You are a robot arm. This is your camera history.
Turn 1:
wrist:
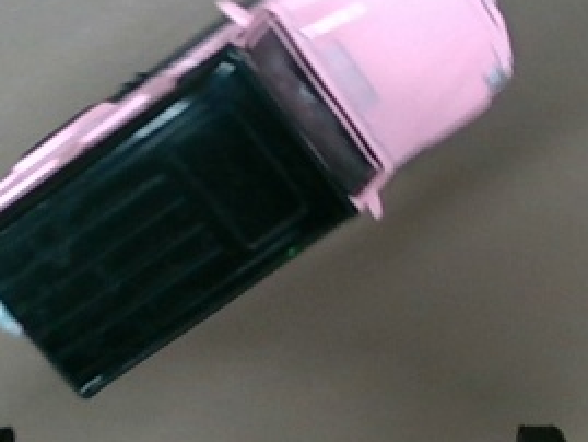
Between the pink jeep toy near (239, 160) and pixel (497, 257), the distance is 3.8 inches.
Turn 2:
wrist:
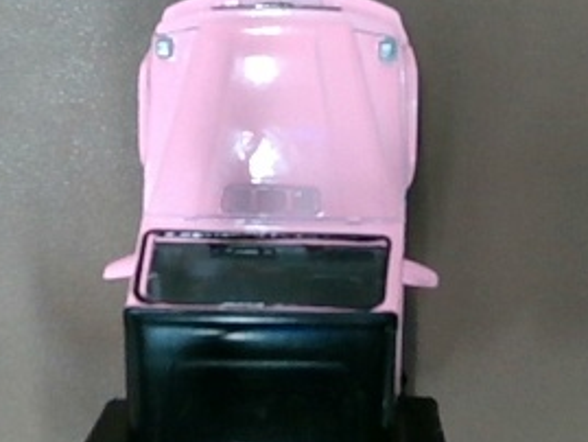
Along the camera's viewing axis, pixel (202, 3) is 5.3 inches out.
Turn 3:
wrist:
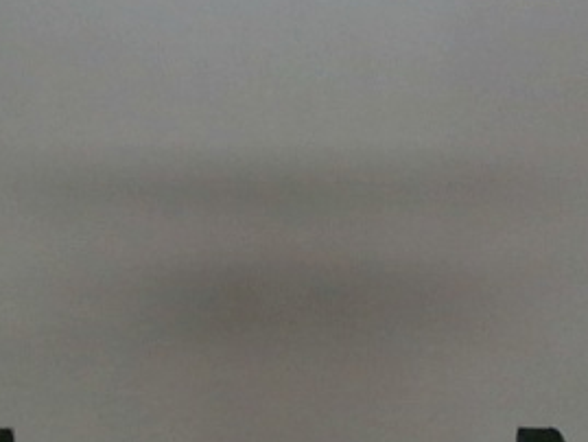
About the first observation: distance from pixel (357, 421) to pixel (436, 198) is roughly 2.6 inches
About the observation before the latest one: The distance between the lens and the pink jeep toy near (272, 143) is 5.2 inches.
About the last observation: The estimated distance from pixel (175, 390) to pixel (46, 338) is 4.1 inches.
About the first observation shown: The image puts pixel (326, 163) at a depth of 6.2 inches.
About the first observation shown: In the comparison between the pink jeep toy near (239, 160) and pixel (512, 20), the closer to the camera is the pink jeep toy near (239, 160).
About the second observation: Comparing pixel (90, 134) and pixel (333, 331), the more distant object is pixel (90, 134).
